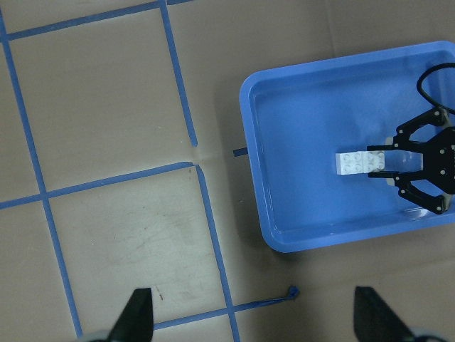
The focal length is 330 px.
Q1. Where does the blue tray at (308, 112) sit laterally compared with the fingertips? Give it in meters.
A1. Something like 0.106 meters right.

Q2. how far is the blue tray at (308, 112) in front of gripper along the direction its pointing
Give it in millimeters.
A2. That'd be 356 millimeters.

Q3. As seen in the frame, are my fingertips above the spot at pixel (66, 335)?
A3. Yes.

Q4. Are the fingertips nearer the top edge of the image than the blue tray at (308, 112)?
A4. No.

